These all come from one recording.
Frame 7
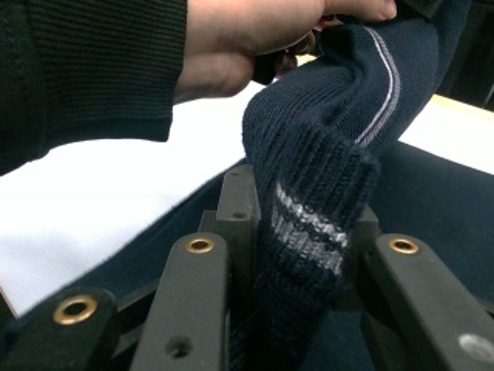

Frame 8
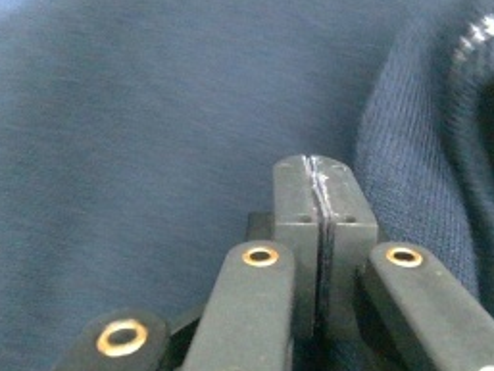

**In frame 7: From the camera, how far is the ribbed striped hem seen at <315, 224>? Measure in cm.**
7.8cm

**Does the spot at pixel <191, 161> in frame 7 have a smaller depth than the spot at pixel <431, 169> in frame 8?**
no

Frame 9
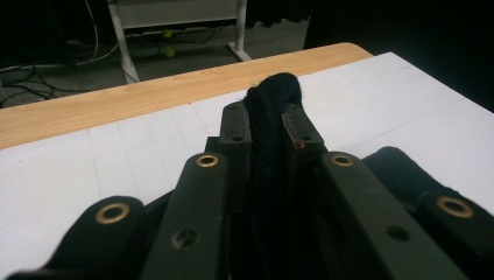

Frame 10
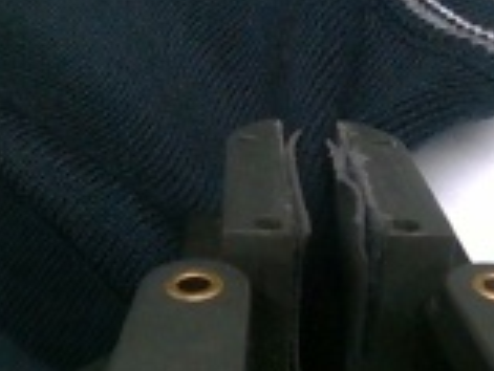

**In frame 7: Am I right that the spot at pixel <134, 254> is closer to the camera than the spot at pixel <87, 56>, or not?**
no

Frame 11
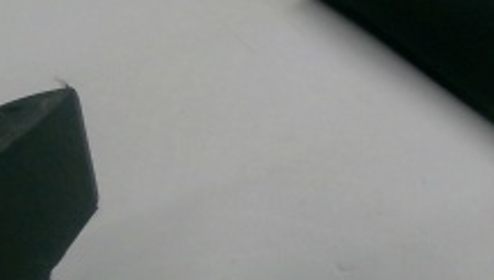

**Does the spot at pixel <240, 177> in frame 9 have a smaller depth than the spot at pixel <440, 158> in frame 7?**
yes

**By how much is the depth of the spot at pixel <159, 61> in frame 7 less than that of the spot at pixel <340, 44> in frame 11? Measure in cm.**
9.3cm

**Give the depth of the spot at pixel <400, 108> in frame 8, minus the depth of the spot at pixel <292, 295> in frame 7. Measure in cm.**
3.3cm

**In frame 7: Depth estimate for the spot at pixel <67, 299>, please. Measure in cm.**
6.3cm

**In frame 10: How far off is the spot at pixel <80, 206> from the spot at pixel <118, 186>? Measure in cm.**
0.9cm

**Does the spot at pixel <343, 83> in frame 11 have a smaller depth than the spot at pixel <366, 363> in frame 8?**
no

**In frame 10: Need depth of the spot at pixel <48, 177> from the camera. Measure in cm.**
13.6cm

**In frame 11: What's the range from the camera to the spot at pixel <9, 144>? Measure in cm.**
7.3cm

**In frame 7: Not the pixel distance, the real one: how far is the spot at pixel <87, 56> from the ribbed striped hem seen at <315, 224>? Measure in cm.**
9.7cm

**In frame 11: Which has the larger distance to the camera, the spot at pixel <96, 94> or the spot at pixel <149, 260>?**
the spot at pixel <96, 94>

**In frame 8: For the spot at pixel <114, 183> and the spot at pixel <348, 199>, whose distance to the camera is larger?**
the spot at pixel <114, 183>

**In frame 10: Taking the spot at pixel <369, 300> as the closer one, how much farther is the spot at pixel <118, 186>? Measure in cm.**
5.3cm

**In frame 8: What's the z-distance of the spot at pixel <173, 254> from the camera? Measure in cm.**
12.2cm

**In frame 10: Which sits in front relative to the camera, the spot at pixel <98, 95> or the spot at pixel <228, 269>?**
the spot at pixel <228, 269>

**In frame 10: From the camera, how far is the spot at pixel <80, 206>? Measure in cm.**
13.1cm

